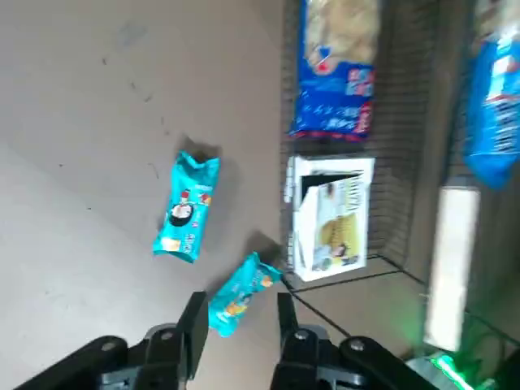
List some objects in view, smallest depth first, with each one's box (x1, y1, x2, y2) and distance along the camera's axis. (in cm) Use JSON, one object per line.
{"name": "blue snack bag", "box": [466, 1, 520, 188], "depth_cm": 25.3}
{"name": "blue snack bag", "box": [289, 0, 380, 141], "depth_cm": 35.0}
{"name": "teal snack bag", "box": [153, 151, 220, 263], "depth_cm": 35.7}
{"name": "teal snack bag", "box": [209, 252, 281, 337], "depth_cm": 40.6}
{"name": "black wire basket", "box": [280, 0, 474, 336], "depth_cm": 46.9}

